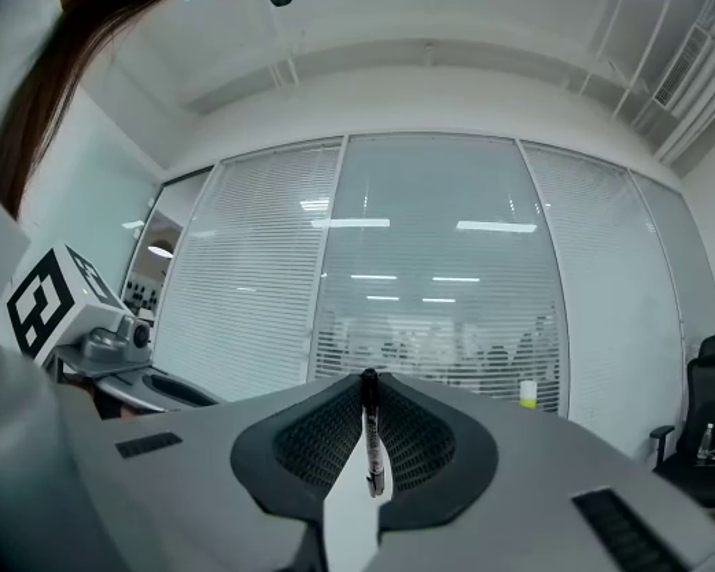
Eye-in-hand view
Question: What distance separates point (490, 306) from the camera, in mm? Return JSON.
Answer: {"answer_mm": 716}

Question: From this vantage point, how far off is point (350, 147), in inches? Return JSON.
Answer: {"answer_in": 43.8}

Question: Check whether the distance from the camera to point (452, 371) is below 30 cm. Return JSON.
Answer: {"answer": false}

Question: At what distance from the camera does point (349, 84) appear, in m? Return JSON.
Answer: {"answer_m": 1.336}

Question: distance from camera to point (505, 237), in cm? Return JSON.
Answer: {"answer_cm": 76.9}

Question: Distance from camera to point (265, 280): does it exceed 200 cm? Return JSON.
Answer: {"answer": false}

